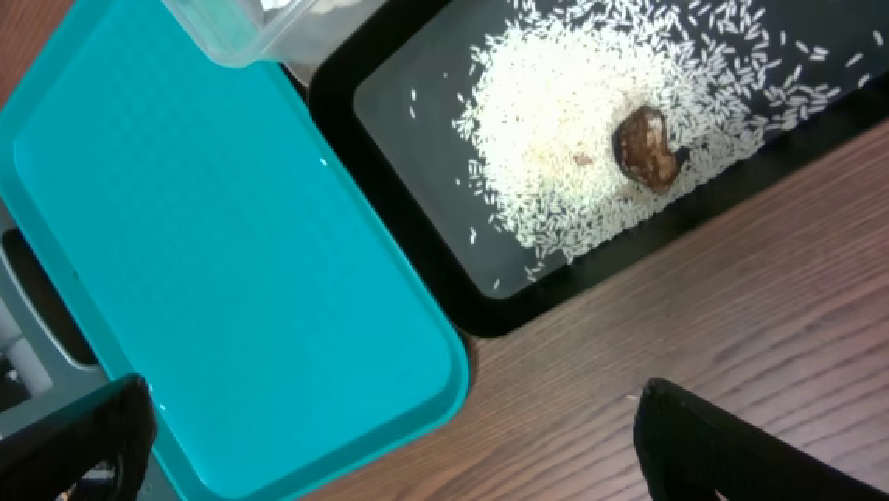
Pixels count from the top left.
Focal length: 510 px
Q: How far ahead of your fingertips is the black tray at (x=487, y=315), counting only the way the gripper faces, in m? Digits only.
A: 0.187
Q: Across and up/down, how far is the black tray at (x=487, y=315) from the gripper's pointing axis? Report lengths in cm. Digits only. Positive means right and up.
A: 5.7, -11.1
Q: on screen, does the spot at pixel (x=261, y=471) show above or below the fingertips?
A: below
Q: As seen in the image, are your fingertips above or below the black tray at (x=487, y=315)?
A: below
